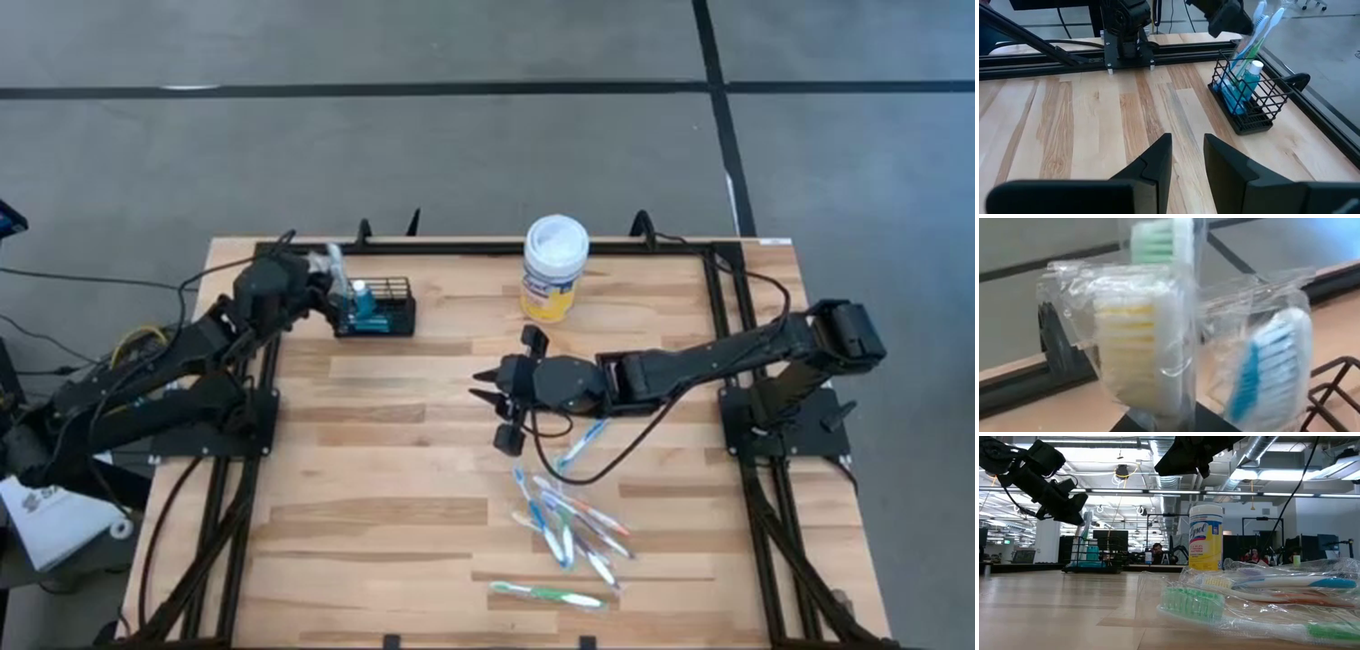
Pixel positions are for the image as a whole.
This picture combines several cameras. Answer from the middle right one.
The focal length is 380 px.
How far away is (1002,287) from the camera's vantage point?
5.624 ft

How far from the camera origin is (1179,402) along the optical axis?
8.1 centimetres

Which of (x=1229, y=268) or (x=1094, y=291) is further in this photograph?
(x=1229, y=268)

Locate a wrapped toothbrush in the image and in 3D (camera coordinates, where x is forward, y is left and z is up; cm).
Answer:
(1133, 336), at (7.8, 0.8, -0.2)

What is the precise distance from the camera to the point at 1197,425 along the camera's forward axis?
8.4cm

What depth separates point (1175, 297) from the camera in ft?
0.251

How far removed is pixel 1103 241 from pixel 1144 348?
2.118 metres

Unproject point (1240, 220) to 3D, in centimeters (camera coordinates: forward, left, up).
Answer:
(244.7, -43.6, 65.2)

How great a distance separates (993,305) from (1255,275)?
4.283 ft

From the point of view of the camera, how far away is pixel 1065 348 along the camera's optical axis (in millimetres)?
276

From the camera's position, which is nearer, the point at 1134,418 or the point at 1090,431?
the point at 1134,418

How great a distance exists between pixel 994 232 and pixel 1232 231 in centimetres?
139.3

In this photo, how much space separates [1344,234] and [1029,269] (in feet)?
6.234

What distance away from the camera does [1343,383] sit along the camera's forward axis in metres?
0.327

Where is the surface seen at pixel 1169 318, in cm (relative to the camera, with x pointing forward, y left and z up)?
(7.7, 0.0, 0.1)

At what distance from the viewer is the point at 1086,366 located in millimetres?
284

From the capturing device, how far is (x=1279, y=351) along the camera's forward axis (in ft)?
0.345

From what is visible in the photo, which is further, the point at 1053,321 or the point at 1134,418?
the point at 1053,321
